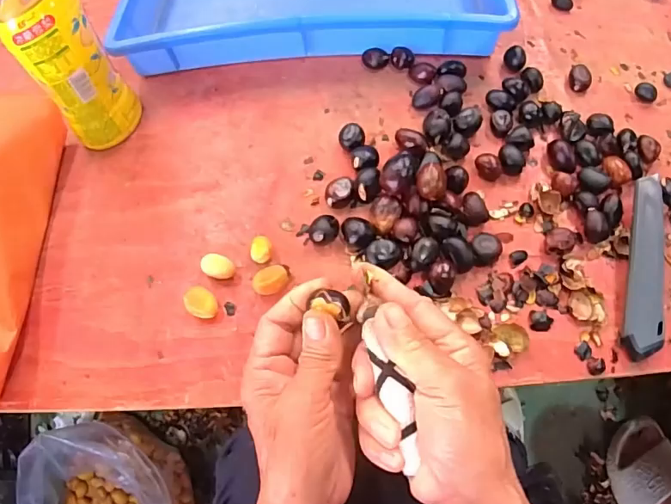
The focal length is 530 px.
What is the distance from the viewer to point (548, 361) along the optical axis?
1.142ft

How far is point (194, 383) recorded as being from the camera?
36.1 centimetres

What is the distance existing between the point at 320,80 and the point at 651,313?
0.336m

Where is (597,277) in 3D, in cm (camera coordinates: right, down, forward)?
(19.9, 1.4, 36.8)

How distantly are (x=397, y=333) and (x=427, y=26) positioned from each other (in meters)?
0.291

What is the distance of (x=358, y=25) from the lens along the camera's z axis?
421 mm

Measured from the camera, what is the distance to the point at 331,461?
0.876 ft

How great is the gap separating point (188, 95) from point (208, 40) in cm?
5.8

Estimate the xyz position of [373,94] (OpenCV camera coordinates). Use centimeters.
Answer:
(3.2, -13.9, 44.8)

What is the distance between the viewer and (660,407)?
67.7 cm

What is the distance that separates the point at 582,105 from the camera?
0.437 meters

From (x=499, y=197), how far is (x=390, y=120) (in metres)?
0.112

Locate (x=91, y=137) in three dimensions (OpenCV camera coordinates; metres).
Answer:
(-0.215, -0.108, 0.428)

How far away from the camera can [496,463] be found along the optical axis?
0.237 meters

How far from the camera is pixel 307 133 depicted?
0.437m

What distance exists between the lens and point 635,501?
59.8cm

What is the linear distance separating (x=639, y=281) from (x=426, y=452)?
0.221 meters
